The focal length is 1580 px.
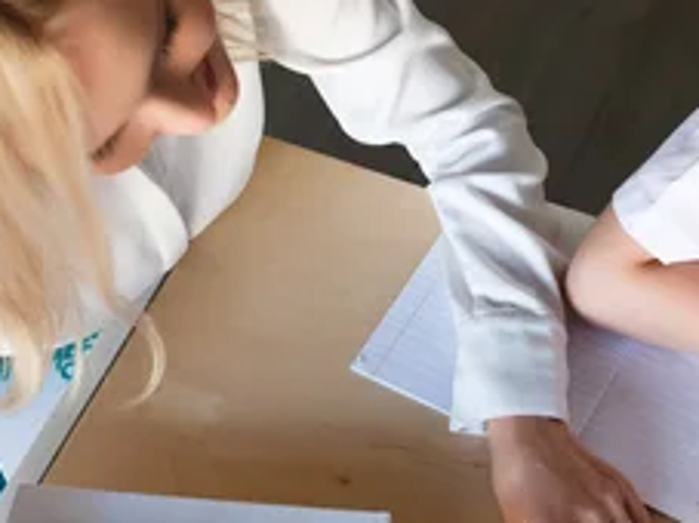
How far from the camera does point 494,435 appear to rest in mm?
1095

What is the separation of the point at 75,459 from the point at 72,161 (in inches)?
9.7

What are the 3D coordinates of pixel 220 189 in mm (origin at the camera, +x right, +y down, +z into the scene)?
(-100, -57, 1258)

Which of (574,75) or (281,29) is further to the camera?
(574,75)

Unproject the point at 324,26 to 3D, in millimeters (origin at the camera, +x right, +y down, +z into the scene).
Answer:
(-19, -191, 1292)

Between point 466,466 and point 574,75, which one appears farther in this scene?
point 574,75

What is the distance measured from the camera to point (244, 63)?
1.26 metres

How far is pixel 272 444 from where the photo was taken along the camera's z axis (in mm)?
1129

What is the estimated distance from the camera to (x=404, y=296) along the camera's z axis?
1.20 m

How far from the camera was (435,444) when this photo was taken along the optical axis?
3.70ft

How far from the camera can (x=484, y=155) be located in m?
1.26

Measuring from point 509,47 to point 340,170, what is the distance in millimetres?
1020

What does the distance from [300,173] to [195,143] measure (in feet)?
0.30

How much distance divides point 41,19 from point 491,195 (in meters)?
0.42

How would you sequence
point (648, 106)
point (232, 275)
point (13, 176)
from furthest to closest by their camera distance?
point (648, 106) → point (232, 275) → point (13, 176)

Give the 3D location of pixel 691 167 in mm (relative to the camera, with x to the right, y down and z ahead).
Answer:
(254, -70, 1156)

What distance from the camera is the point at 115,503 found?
108 centimetres

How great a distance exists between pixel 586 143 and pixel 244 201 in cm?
98

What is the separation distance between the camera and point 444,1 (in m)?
2.30

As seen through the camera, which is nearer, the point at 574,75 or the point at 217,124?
the point at 217,124

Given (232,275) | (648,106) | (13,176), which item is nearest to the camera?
(13,176)

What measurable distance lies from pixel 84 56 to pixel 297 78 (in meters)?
1.27

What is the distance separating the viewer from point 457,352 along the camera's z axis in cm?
115
